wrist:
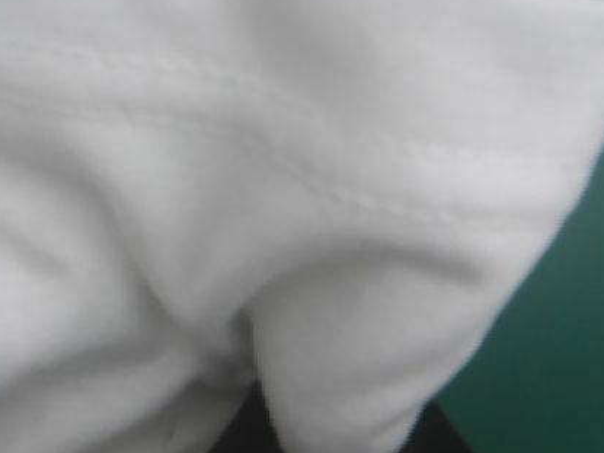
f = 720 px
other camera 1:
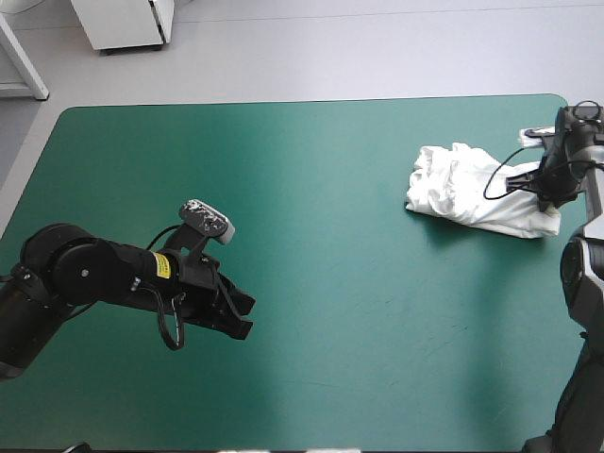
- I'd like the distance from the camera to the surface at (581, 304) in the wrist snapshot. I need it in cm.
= 14.9
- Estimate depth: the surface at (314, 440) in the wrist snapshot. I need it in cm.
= 9.1
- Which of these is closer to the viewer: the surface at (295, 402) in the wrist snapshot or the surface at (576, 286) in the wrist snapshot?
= surface at (295, 402) in the wrist snapshot
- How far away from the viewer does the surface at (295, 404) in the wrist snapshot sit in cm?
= 9.2
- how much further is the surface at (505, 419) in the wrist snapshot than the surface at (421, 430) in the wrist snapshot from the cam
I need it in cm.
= 6.1
